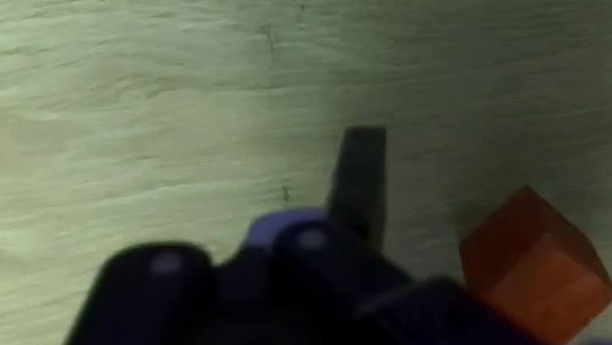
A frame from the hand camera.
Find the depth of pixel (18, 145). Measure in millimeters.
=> Around 329 millimeters.
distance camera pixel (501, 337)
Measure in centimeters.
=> Around 9.0 centimeters.
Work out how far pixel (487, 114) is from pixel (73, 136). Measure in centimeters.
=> My estimate is 15.6 centimeters.
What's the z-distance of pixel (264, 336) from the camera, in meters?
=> Its depth is about 0.120 meters.
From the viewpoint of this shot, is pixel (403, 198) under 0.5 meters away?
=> Yes
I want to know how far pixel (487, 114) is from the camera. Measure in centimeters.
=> It's about 31.4 centimeters away.
